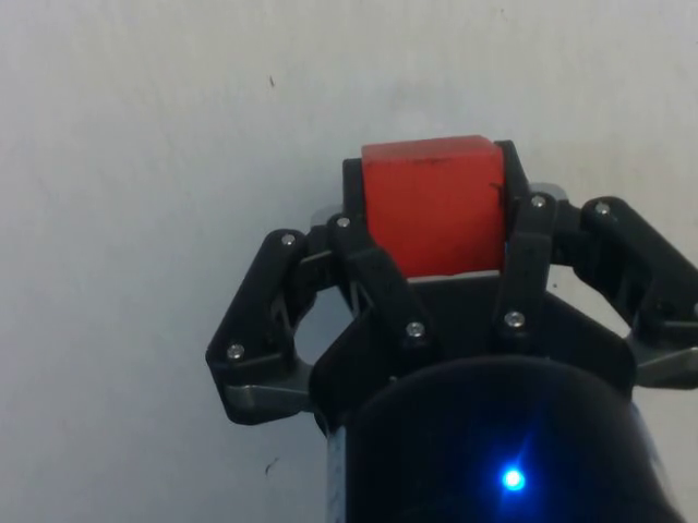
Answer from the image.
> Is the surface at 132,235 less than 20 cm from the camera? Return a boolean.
False
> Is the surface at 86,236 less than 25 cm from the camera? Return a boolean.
False
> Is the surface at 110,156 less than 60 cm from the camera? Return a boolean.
True
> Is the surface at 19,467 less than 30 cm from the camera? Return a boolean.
False
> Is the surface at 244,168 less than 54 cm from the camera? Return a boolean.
True
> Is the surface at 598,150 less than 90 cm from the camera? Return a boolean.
True
